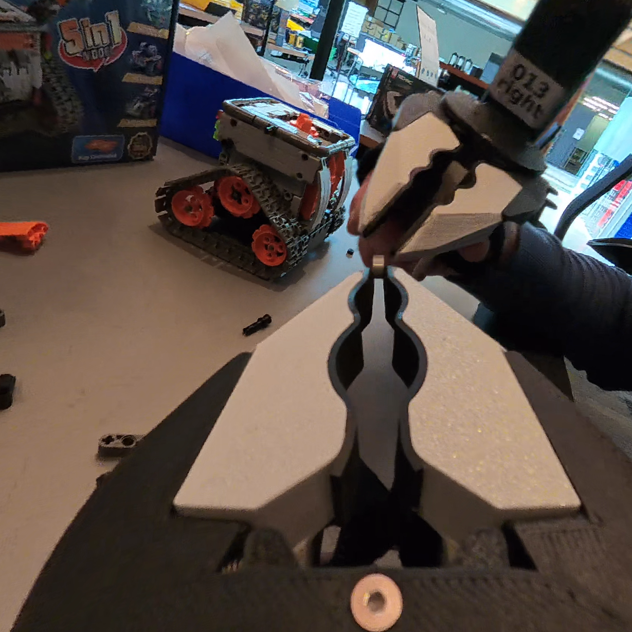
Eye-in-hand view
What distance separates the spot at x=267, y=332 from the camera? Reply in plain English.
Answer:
31.6 cm or so.
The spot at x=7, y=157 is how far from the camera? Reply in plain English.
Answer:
That's 37.7 cm.
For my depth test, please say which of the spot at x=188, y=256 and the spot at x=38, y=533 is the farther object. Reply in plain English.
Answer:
The spot at x=188, y=256 is the more distant one.
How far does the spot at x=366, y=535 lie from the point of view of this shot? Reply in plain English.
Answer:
20.8 cm from the camera.
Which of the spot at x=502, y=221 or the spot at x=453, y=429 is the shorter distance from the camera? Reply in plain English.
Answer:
It looks like the spot at x=453, y=429 is nearer.
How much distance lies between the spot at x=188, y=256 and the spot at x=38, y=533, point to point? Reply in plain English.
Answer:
Somewhere around 23.0 cm.
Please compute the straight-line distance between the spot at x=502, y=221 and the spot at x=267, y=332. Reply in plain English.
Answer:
Straight line: 18.9 cm.
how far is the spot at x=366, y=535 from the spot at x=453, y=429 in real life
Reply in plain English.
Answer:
Just about 16.2 cm.
